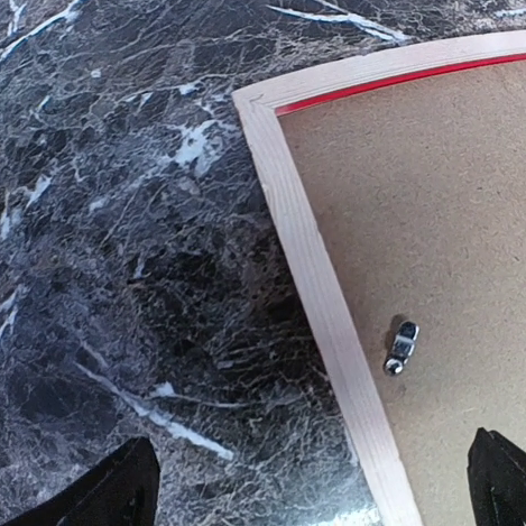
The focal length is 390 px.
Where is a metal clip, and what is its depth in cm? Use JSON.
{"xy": [406, 335], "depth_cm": 14.9}
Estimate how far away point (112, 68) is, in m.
0.179
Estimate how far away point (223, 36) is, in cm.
18.1
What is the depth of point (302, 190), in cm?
16.3
